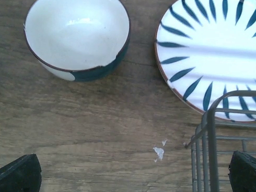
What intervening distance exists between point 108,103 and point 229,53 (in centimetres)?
18.2

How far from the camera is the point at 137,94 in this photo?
264mm

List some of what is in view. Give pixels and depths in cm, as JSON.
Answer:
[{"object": "cream bowl", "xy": [77, 30], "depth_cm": 27.3}]

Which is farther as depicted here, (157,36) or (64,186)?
(157,36)

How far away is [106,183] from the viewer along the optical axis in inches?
9.12

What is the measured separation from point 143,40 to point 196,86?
0.098 metres

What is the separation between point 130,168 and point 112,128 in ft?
0.169

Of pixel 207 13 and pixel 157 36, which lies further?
pixel 207 13

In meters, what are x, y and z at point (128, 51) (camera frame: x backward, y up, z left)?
(-0.282, 0.061, -0.001)

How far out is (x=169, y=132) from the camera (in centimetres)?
25.1

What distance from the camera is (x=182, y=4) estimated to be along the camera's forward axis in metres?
0.294

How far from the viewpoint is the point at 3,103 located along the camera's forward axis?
0.254 m

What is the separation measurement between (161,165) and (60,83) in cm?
16.0

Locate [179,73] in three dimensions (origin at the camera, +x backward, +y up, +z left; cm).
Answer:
(-26.5, 2.9, -6.7)

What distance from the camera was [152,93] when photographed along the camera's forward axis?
26.6cm

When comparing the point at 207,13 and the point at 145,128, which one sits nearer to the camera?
the point at 145,128

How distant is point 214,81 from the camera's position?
0.266 m

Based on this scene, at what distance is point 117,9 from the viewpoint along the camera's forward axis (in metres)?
0.238
